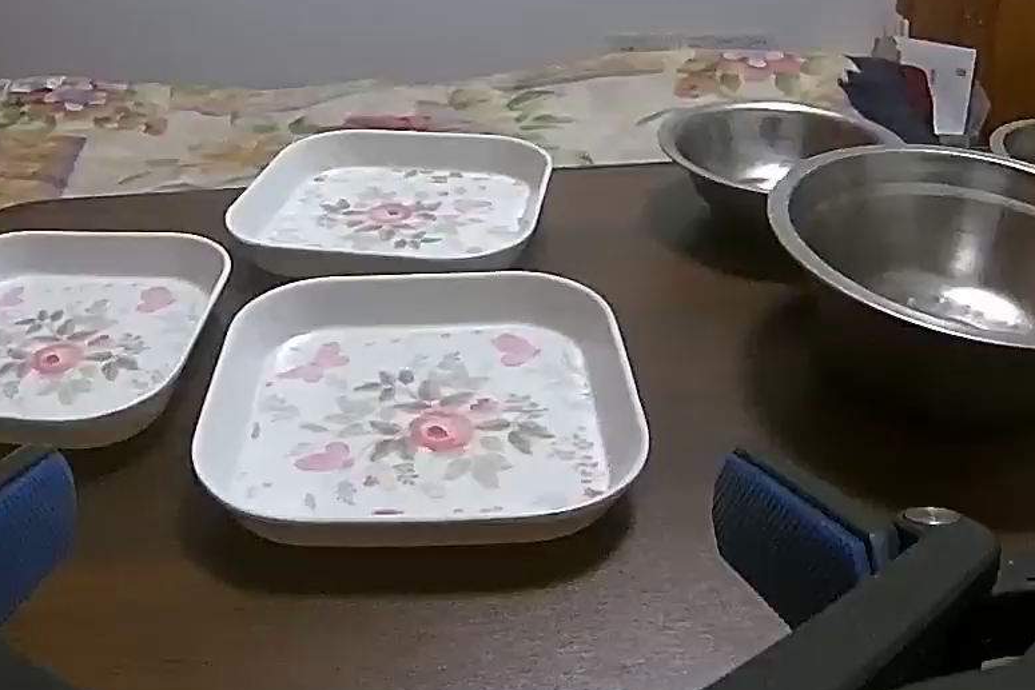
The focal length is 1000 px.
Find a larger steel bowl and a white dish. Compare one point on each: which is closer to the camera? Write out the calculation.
Larger steel bowl: pixel (968, 284), depth ≈ 41.1 cm
White dish: pixel (375, 410), depth ≈ 37.1 cm
Compare the depths: 37.1 < 41.1
Closer: white dish
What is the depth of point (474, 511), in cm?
31.5
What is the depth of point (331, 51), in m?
2.376
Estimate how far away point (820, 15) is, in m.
2.362
